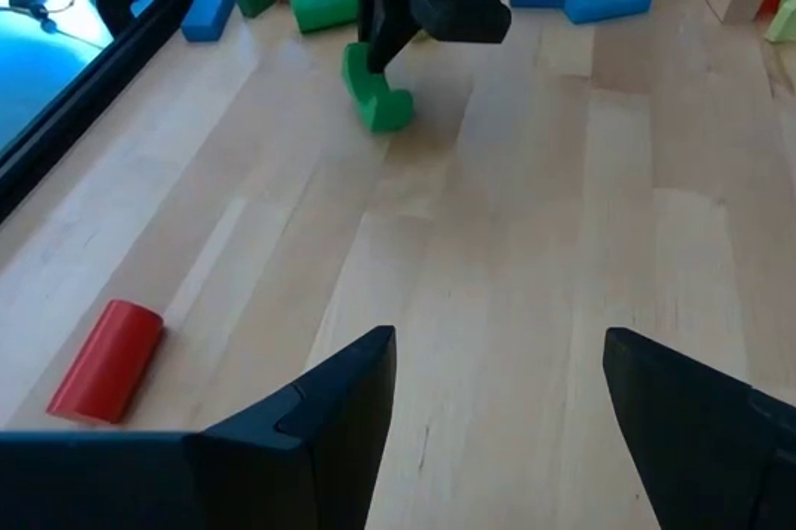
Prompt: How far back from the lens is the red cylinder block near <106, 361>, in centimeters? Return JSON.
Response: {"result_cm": 23.5}

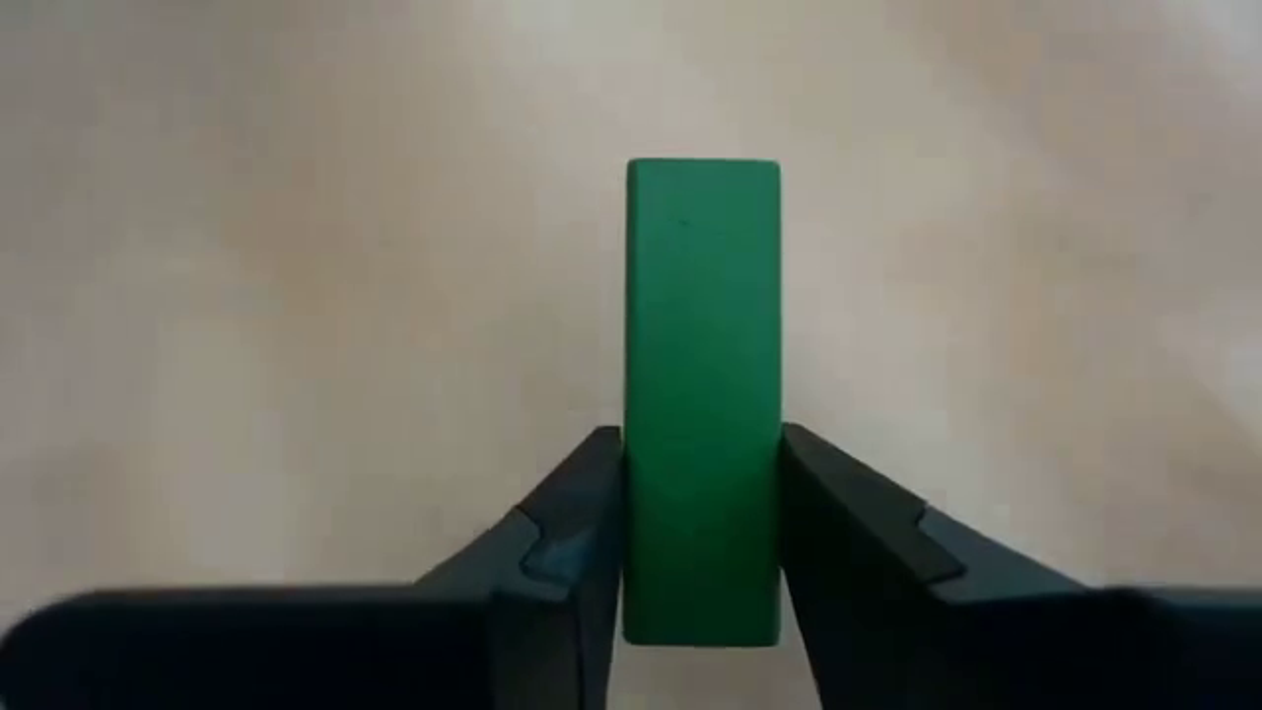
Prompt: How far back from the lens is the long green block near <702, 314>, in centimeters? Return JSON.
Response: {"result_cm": 9.5}

